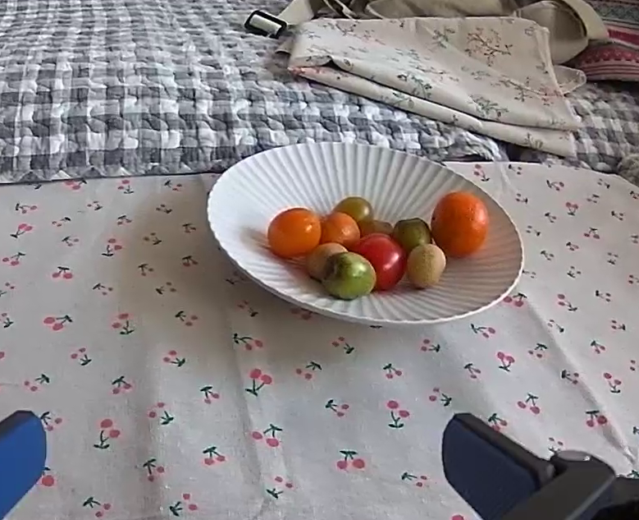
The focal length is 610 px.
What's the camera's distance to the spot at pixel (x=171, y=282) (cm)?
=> It's about 39 centimeters away.
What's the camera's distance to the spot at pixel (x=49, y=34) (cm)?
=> It's about 63 centimeters away.
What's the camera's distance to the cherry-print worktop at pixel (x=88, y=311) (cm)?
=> It's about 36 centimeters away.
